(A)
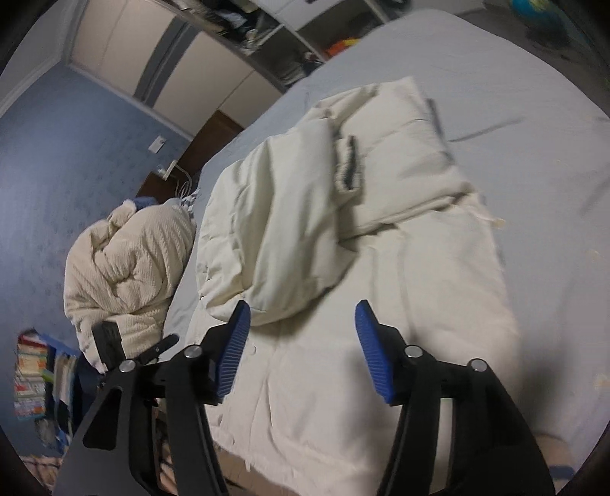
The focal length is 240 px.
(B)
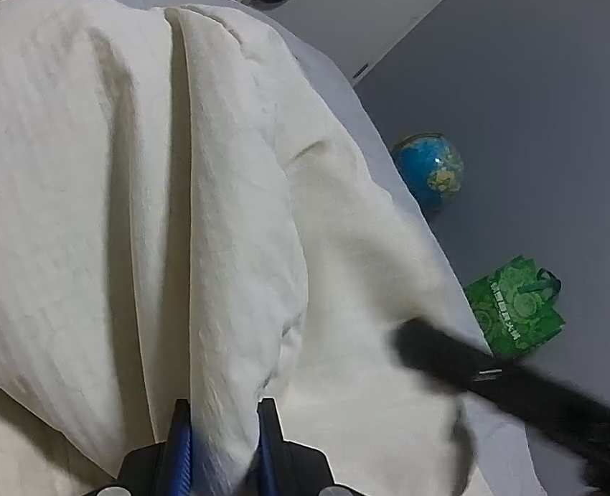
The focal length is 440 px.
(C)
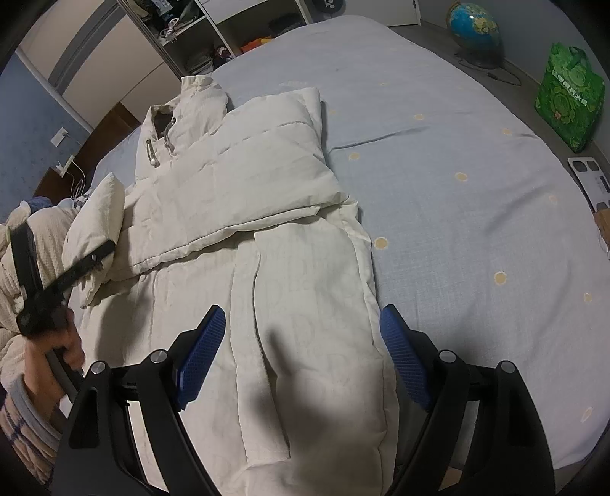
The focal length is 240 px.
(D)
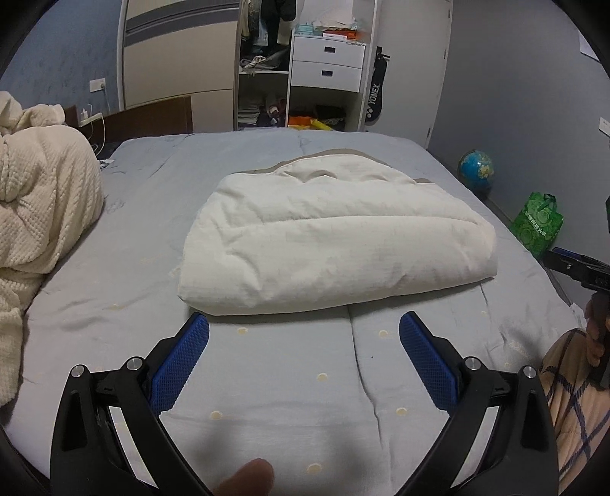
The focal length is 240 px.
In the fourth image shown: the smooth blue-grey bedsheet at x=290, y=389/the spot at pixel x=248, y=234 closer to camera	The smooth blue-grey bedsheet at x=290, y=389
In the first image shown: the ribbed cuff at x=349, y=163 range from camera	267 mm
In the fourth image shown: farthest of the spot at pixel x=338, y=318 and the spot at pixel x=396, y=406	The spot at pixel x=338, y=318
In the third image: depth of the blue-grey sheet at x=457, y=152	209 mm
